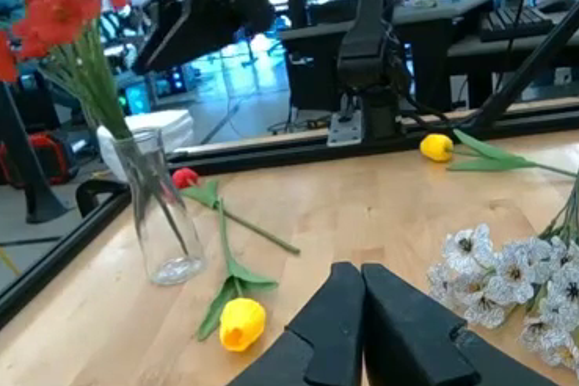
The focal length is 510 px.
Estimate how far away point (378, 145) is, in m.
0.758
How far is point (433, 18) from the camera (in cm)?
118.0
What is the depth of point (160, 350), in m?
0.387
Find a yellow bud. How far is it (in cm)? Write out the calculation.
Location: (242, 317)
Edge pixels: (242, 298), (242, 350)
Span in pixels = 350 - 298 = 52 px
Physical span ≈ 3.7 cm
Depth = focal length × physical span / span in pixels = 510 × 3.7 / 52 = 36.3 cm
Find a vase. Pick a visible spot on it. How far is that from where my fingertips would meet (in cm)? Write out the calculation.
Where the fingertips would meet: at (365, 295), depth ≈ 11.0 cm
Vase: at (165, 229), depth ≈ 49.1 cm
Forward = object depth - fingertip depth = 49.1 - 11.0 = 38.1 cm
Right of the fingertips ≈ -15.8 cm
Down from the fingertips ≈ 0.4 cm
Total distance = √(forward² + right² + down²) = √(38.1² + (-15.8)² + 0.4²) = 41.2 cm
